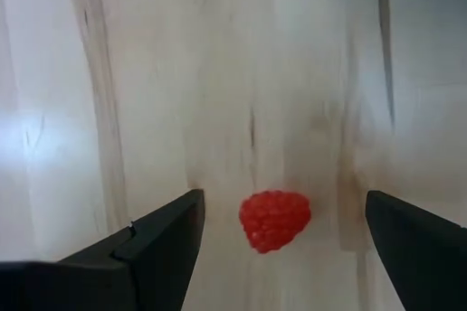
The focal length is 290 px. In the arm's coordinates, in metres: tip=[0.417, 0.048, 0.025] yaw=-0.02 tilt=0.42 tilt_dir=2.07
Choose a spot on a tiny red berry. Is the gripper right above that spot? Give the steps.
Tiny red berry: at (275, 221)
Where the gripper would land: (291, 196)
Error right in the image ≈ -0.006 m
Error up in the image ≈ -0.010 m
Image right, in the arm's axes = (cos(yaw), sin(yaw)) = (cos(-0.02), sin(-0.02)) = (1.000, -0.020)
Image up, in the arm's axes = (-sin(yaw), cos(yaw)) = (0.020, 1.000)
Move = error right × image right + error up × image up = -0.006 × (1.000, -0.020) + (-0.010) × (0.020, 1.000) = (-0.006, -0.010) m
New position = tip + move = (0.417, 0.048) + (-0.006, -0.010) = (0.411, 0.038) m
Distance to move = √((-0.006)² + (-0.010)²) = 0.012 m
Lined up (within 0.02 m)? 0.012 < 0.02, so yes
